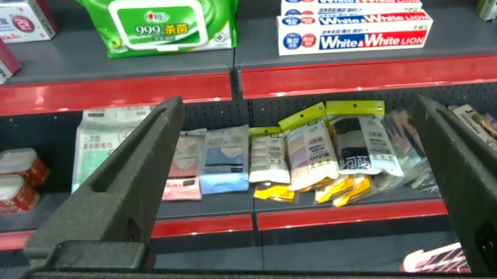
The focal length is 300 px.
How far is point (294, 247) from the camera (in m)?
0.969
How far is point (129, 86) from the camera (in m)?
0.390
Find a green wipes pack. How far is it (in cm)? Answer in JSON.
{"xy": [163, 9], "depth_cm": 36.5}
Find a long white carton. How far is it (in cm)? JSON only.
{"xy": [323, 33], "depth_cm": 38.5}
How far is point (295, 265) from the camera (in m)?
0.930
